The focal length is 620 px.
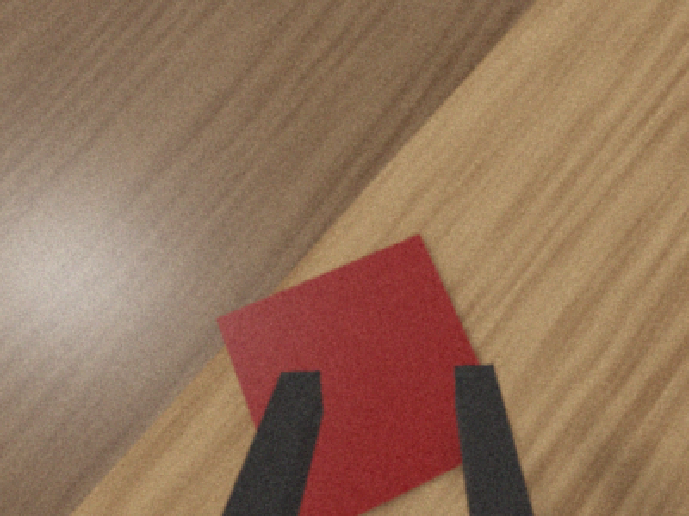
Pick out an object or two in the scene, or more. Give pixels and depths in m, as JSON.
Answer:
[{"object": "tile", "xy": [369, 374], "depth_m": 0.252}]

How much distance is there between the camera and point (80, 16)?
298mm

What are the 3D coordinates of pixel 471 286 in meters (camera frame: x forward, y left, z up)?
(0.263, -0.055, -0.012)

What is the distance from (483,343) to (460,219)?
54 mm

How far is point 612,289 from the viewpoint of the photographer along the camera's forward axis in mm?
259

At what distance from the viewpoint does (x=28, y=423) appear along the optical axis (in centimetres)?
26.0

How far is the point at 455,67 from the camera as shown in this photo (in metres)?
0.285

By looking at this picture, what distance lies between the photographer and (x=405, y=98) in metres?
0.282

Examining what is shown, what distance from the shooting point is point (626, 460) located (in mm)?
246

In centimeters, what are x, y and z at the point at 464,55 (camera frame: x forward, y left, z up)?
(28.6, -5.8, 9.8)

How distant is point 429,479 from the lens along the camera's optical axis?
243 millimetres

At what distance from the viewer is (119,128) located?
285 millimetres
